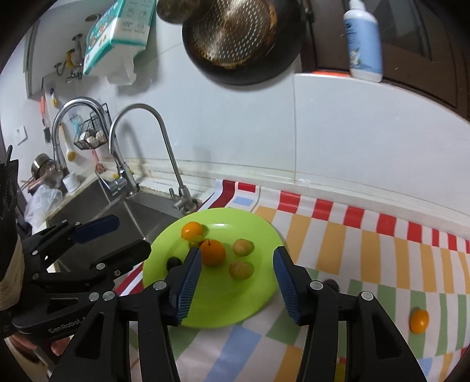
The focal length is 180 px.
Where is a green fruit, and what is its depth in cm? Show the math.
Pixel: (242, 247)
Edges: (232, 247), (254, 247)
Span in pixels = 254 - 232 = 22 px
Actual span ≈ 3.3 cm
Depth = focal length · actual span / span in pixels = 180 · 3.3 / 22 = 27.0 cm
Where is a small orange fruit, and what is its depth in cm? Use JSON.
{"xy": [191, 228], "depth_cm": 29.4}
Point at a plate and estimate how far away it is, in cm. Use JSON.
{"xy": [222, 300], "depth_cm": 21.2}
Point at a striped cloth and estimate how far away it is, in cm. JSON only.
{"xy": [314, 235], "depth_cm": 28.6}
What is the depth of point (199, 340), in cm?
17.2
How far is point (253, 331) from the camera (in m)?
0.18
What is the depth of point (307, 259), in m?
0.25
